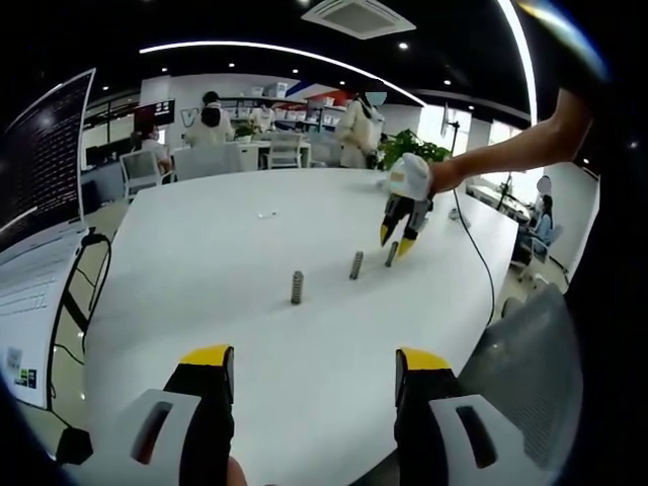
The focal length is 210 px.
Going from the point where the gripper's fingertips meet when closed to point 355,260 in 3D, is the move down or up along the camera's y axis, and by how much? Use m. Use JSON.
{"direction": "up", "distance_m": 0.044}

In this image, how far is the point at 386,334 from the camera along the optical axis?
0.292 m

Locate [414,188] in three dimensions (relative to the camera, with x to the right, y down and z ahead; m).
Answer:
(0.156, -0.104, 0.314)

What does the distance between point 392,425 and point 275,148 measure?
3225 millimetres

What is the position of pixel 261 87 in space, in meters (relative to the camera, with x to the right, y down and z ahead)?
(-1.481, -4.281, 4.189)

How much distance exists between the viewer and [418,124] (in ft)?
15.540

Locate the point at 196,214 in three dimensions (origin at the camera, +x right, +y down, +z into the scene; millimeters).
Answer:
(-369, -117, 566)

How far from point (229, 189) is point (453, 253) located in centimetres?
82.9

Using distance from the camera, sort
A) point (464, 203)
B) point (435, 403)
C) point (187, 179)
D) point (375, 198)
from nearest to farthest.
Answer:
point (435, 403) → point (375, 198) → point (187, 179) → point (464, 203)

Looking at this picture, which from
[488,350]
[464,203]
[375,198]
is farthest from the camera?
[464,203]

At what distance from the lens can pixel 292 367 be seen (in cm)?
23.5

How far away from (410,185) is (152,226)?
652 millimetres

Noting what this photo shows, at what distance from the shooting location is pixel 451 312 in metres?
0.339

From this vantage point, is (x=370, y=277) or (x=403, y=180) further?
(x=370, y=277)

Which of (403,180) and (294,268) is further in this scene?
(294,268)

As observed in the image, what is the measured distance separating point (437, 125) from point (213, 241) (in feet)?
20.323

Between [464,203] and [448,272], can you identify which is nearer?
[448,272]

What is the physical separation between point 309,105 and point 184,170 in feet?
11.527

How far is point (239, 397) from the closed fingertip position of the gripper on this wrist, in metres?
0.158

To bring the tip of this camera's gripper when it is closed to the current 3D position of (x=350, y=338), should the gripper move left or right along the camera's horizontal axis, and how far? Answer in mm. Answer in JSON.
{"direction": "right", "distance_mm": 41}

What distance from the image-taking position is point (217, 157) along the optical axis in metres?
1.079

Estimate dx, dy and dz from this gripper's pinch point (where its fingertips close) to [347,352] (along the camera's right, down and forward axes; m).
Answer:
(0.035, 0.075, 0.147)

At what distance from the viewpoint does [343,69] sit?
4.045 meters

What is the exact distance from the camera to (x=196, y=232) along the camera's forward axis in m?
0.477

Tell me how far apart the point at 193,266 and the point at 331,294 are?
0.882 feet

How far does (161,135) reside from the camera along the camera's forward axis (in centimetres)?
213.4

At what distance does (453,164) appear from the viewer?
31.6cm
